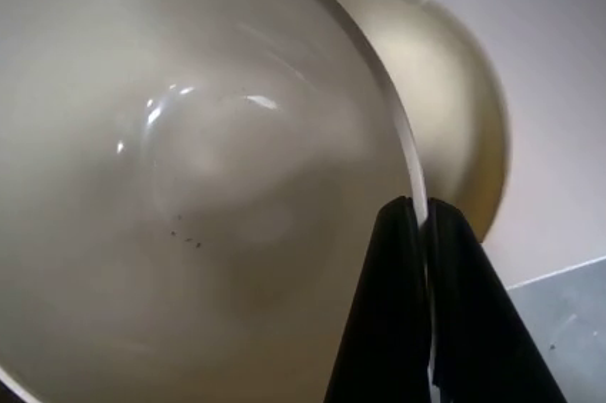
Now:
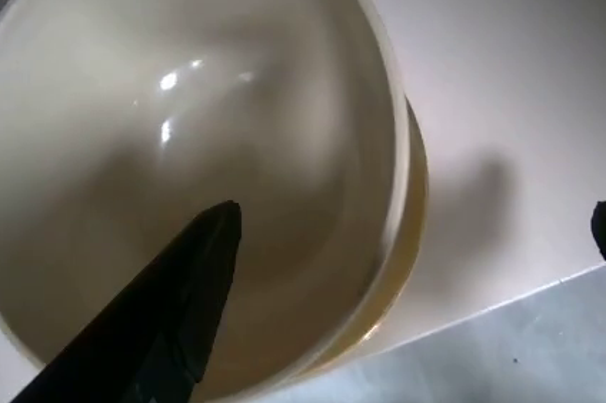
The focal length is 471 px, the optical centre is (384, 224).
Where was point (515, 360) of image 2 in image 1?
[552, 347]
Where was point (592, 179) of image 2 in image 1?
out of view
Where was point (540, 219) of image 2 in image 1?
[605, 193]
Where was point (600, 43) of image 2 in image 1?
out of view
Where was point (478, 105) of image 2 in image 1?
[548, 80]
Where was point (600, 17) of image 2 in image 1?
out of view
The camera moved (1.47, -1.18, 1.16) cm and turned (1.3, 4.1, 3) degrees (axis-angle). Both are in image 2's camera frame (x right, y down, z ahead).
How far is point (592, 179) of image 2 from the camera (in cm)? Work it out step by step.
In image 1: out of view, so can't triangulate
Estimated depth ≈ 20.4 cm
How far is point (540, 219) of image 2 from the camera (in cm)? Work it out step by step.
In image 1: (605, 193)
Lens distortion: small
Corrected for the turn = (605, 193) rotated by (-1.3, -4.1, -3) degrees = (563, 194)
Disparity in y = 194 − 219 = -25 px
Pixels from centre = 194 − 224 = -30 px
Depth = (focal length × move down − pixels from centre × move ahead) ÷ disparity = (471 × (-1.18) − (-30) × 1.16) ÷ (-25) = (-555.78 − (-34.8)) ÷ (-25) = -520.98 ÷ (-25) = 20.8 cm
